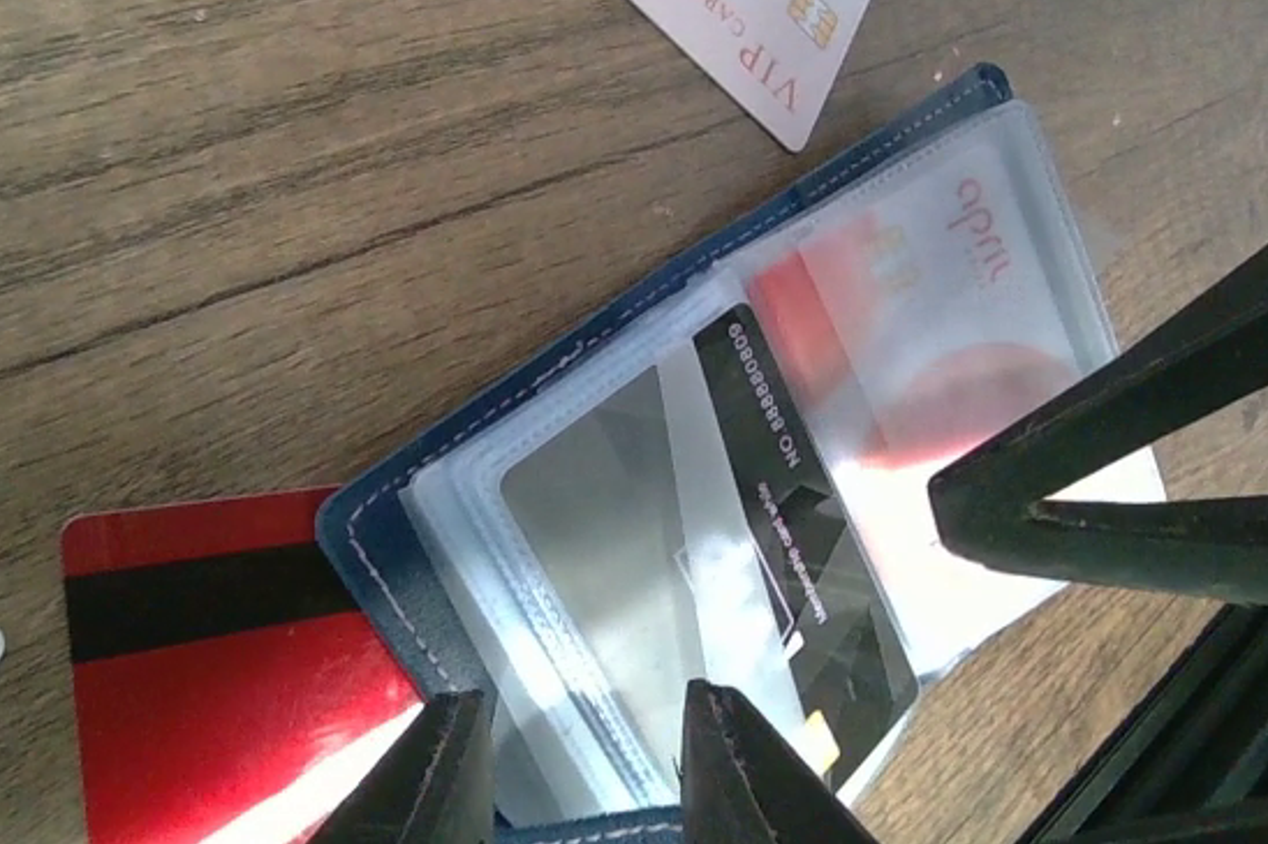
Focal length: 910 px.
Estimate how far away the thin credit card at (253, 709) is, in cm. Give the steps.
Actual size ~ 4.4 cm
Edge pixels: (79, 726), (415, 695)
Size in pixels = sqrt((415 - 79)**2 + (726 - 695)**2) = 337 px
Depth = focal length * actual size / size in pixels = 910 * 4.4 / 337 = 11.9 cm
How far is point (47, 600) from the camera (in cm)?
11.1
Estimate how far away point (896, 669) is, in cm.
16.9
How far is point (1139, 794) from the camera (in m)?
0.24
